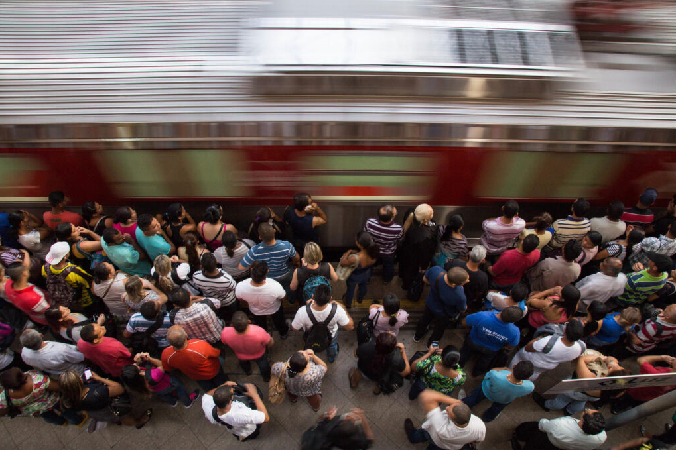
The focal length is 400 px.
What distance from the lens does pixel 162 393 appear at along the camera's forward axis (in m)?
3.89

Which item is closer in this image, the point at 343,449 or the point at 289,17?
the point at 343,449

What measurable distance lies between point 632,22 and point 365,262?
14.5 feet

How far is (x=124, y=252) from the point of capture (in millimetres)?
4174

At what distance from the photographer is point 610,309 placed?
14.3ft

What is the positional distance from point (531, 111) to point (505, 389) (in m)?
2.90

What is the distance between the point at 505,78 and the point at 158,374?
457cm

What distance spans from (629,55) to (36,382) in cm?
714

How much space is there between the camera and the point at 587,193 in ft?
16.6

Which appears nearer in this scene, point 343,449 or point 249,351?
point 343,449

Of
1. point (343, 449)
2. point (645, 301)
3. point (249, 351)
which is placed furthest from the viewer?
point (645, 301)

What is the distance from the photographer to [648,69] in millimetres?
4685

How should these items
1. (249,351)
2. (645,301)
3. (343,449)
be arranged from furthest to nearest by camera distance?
(645,301), (249,351), (343,449)

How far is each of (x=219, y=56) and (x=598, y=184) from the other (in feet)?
16.0

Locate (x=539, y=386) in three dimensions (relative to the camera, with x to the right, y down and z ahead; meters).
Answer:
(2.30, 1.84, 4.50)

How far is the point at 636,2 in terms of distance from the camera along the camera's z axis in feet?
16.2

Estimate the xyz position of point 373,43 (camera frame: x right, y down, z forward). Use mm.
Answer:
(391, -1983, 4307)

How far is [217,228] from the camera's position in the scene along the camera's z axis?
4464mm

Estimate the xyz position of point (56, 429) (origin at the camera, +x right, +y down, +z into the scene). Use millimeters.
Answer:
(-2931, 2129, 4117)

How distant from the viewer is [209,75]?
4.46 m

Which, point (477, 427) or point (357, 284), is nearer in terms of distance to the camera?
point (477, 427)

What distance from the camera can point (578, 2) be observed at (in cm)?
488

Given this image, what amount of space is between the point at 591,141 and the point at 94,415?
5.77 m
